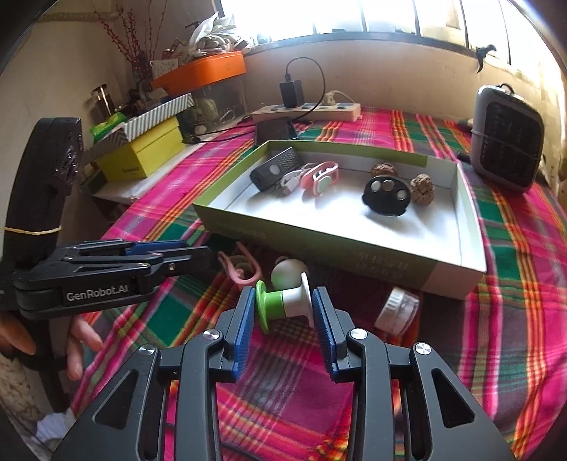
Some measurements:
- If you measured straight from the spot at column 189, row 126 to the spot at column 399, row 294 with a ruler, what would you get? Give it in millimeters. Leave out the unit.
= 677
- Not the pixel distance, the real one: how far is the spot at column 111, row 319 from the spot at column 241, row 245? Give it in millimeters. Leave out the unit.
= 160
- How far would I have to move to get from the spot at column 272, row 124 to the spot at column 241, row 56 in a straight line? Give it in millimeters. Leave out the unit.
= 309
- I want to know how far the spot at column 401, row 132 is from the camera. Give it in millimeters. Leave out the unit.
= 323
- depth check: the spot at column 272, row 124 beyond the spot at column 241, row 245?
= yes
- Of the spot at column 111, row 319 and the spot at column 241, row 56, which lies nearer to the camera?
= spot at column 111, row 319
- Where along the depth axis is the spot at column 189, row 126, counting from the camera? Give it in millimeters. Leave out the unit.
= 555
